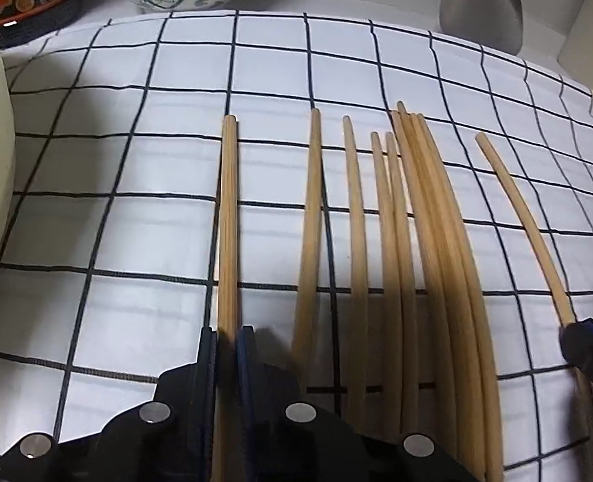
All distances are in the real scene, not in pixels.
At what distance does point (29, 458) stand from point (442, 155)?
0.739ft

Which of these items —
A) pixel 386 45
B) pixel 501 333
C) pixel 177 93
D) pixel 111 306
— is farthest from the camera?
pixel 386 45

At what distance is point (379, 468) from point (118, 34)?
0.880 feet

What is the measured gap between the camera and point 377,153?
194 millimetres

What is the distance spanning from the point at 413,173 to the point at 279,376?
0.13 m

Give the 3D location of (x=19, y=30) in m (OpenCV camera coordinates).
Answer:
(-0.208, -0.170, 0.208)

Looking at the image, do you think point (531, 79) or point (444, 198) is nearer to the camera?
point (444, 198)

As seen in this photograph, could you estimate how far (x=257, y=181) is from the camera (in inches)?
6.76

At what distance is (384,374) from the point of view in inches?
5.22

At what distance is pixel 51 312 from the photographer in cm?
12.1

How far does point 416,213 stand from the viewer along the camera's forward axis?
0.18m

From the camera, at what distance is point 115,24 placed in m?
0.22

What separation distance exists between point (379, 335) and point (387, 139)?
0.11 meters

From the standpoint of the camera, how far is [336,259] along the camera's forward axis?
15.7 cm

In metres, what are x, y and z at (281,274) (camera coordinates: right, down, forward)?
(-0.006, 0.013, 0.149)

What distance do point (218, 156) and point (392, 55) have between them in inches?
5.88

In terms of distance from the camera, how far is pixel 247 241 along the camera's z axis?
0.15 m

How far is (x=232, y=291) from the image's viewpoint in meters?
0.14

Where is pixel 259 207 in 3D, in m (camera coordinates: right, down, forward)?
(-0.016, -0.014, 0.164)

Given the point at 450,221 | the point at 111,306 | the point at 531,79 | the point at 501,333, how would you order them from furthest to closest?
the point at 531,79
the point at 450,221
the point at 501,333
the point at 111,306

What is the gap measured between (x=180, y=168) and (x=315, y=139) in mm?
70

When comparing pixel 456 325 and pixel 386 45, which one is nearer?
pixel 456 325

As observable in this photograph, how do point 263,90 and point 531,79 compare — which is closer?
point 263,90
